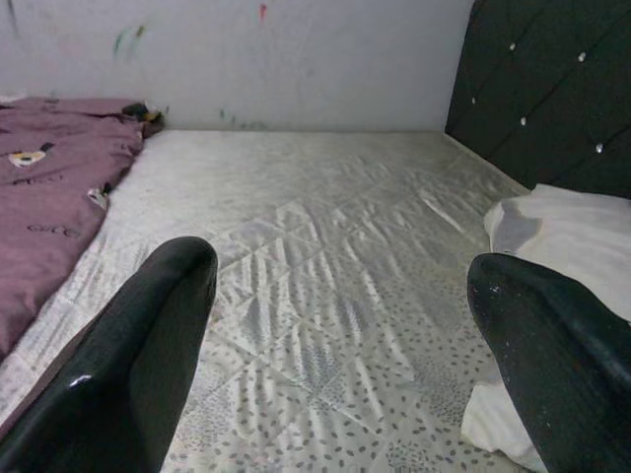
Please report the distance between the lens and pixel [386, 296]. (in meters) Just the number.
0.683
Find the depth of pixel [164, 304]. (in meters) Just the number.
0.072
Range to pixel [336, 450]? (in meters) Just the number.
0.443
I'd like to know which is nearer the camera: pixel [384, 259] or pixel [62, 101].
pixel [384, 259]
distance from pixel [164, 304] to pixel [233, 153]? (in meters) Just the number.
1.195
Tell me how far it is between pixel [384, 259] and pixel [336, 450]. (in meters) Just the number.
0.402
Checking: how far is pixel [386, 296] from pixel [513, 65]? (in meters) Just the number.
0.886
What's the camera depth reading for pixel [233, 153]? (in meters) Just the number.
1.215
